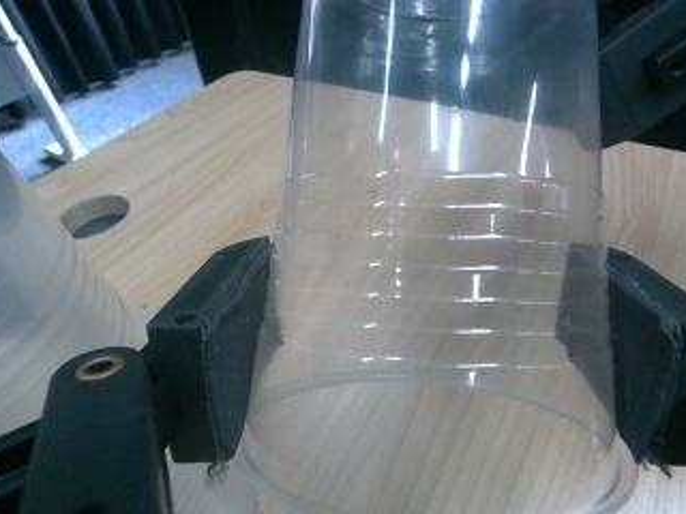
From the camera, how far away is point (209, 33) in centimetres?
132.7

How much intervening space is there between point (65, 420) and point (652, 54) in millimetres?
129

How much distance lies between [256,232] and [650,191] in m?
0.264

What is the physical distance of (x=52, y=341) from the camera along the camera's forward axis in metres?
0.091

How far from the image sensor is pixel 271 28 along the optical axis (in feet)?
4.406

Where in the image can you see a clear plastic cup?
(444, 247)

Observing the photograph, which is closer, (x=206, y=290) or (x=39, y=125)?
(x=206, y=290)

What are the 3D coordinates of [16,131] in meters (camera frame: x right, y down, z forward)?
(-1.237, -0.476, 1.847)

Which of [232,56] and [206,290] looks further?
[232,56]

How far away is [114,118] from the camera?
1.856 meters

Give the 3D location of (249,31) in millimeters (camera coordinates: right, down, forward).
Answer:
(-259, -634, 1322)

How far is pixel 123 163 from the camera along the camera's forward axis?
0.394m

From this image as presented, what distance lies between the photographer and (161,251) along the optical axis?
11.97 inches

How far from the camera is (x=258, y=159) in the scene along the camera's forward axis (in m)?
0.377

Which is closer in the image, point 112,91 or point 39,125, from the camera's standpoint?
point 39,125

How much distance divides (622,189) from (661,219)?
0.118ft

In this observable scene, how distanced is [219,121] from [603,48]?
379 millimetres

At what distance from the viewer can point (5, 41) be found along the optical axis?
53.08 inches
